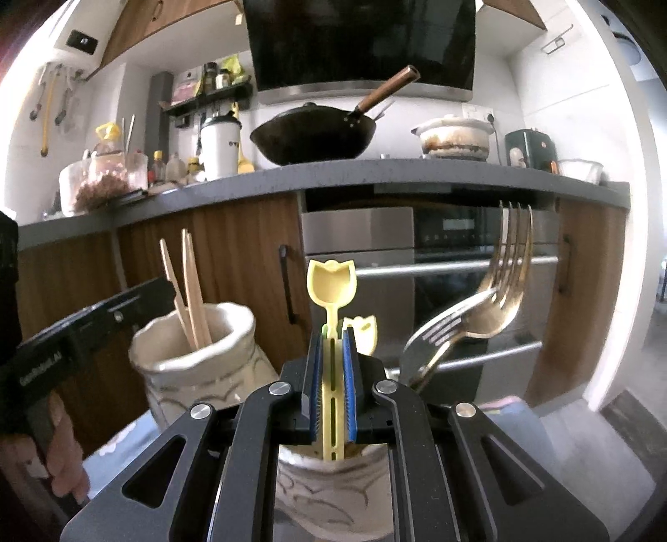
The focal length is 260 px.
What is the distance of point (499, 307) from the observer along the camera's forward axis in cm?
9.3

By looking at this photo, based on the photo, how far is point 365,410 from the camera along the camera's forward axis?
0.242 feet

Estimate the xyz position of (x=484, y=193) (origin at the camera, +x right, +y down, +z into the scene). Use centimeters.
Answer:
(34.0, -18.5, 48.8)

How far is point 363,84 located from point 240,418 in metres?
1.101

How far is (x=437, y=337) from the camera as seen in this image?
107mm

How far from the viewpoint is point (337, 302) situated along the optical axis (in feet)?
0.472

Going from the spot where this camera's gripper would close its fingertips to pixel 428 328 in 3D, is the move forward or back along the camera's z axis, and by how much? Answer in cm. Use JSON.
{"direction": "back", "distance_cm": 1.8}

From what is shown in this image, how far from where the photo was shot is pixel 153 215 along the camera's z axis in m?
0.424

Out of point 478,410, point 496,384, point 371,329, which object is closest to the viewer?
point 478,410

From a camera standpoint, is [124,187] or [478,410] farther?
[124,187]

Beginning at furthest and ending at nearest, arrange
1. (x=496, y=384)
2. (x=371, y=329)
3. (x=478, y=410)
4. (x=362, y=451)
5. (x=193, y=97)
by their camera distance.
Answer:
(x=193, y=97)
(x=496, y=384)
(x=371, y=329)
(x=362, y=451)
(x=478, y=410)

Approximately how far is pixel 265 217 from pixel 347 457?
1.392ft

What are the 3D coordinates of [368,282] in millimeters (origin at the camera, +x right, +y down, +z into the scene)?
(63, 14, 473)

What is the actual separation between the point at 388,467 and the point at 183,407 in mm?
103

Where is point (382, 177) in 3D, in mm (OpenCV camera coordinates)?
(81, -163, 400)

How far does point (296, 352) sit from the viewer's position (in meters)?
0.512

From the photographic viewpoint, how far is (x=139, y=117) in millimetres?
751

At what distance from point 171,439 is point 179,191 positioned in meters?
0.484

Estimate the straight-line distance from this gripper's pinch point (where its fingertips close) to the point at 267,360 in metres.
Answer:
0.054

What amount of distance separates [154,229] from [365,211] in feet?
1.472

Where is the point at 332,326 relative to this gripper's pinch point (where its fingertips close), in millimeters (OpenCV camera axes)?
(-2, -10, 1)

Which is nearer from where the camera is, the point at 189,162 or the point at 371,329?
the point at 371,329

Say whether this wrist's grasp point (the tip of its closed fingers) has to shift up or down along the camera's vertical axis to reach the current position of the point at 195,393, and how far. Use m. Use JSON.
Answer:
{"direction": "down", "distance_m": 0.021}

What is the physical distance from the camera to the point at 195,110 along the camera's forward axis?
843 mm

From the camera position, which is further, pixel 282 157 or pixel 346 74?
pixel 346 74

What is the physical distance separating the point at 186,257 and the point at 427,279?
41.8 cm

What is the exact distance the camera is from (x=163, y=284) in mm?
124
